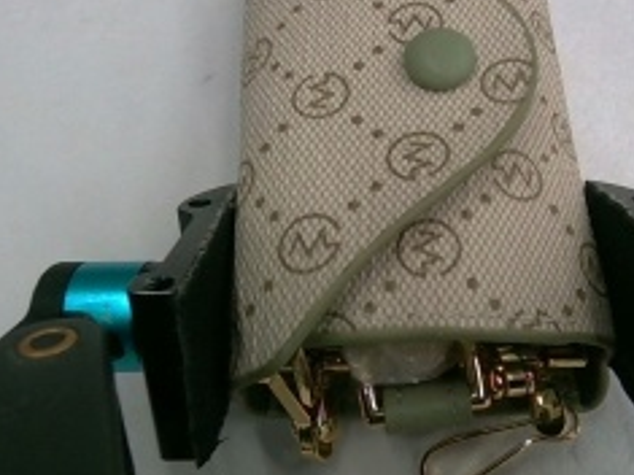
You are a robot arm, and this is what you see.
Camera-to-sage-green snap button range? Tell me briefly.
Roughly 0.086 meters from the viewpoint.

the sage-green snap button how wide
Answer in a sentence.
That'd be about 0.010 meters.

